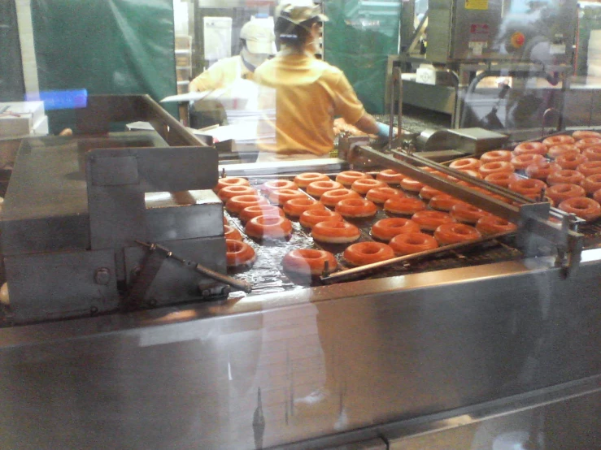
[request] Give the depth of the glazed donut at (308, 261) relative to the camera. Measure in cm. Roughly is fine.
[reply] 137cm
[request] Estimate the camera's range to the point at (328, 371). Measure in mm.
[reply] 1214mm
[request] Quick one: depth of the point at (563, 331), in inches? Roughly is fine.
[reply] 53in
